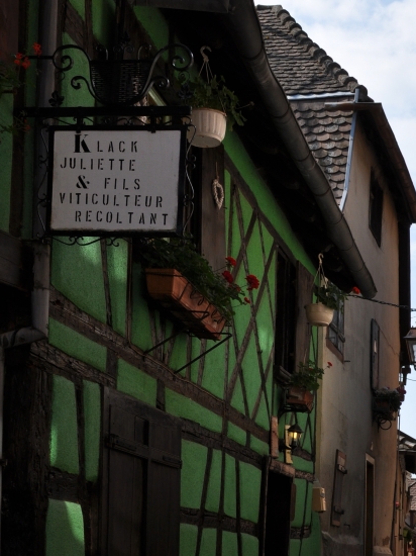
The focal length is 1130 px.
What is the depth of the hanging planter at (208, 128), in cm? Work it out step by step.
Edge pixels: (207, 108), (207, 148)
Physical size: about 25.2 cm
Apparent size = 148 - 108 = 40 px
Depth = focal length * physical size / apparent size = 1130 * 25.2 / 40 = 711.9 cm
